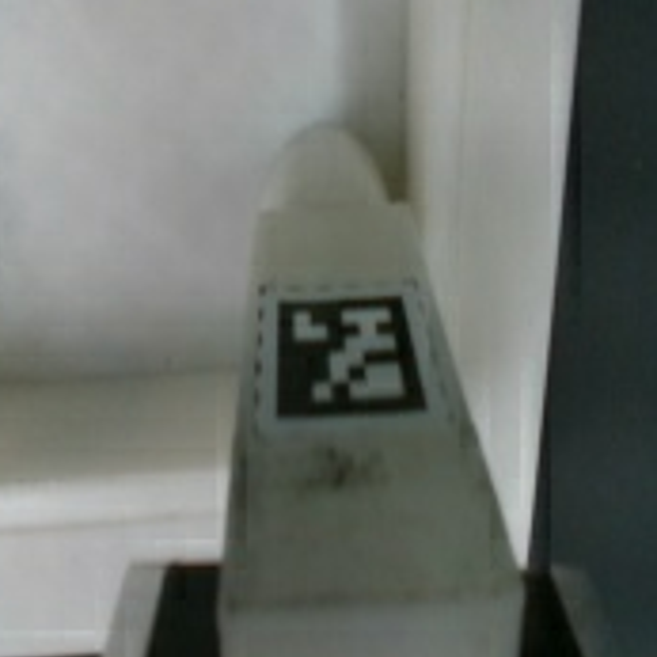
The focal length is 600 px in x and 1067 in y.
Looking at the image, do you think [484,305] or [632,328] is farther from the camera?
[632,328]

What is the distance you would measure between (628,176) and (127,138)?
0.122 m

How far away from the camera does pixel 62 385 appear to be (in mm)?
152

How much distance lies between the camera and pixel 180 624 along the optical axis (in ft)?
0.258

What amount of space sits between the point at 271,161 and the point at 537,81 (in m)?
0.060

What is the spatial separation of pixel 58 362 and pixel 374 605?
11.7 centimetres

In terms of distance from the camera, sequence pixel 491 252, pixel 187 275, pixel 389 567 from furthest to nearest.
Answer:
pixel 187 275 → pixel 491 252 → pixel 389 567

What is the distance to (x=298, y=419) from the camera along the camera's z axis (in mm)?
75

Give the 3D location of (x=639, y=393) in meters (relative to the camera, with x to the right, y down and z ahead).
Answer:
(0.085, 0.010, 0.168)

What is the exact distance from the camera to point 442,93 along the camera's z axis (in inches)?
4.48

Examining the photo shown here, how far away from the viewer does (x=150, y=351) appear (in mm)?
152

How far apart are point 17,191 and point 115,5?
0.035 meters

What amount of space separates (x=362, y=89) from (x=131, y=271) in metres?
0.062

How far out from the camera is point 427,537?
64 millimetres

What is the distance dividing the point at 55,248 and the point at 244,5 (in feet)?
0.187

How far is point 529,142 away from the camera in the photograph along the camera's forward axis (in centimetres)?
11.7

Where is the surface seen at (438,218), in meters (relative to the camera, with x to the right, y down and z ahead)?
(0.022, -0.012, 0.120)

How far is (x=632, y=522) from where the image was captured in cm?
17.9

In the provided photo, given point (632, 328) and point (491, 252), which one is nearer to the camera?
point (491, 252)

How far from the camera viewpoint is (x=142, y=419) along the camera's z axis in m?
0.144

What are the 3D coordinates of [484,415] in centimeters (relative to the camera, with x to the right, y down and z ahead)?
(3.4, 1.1, 13.3)

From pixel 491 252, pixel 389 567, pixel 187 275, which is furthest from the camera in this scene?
pixel 187 275
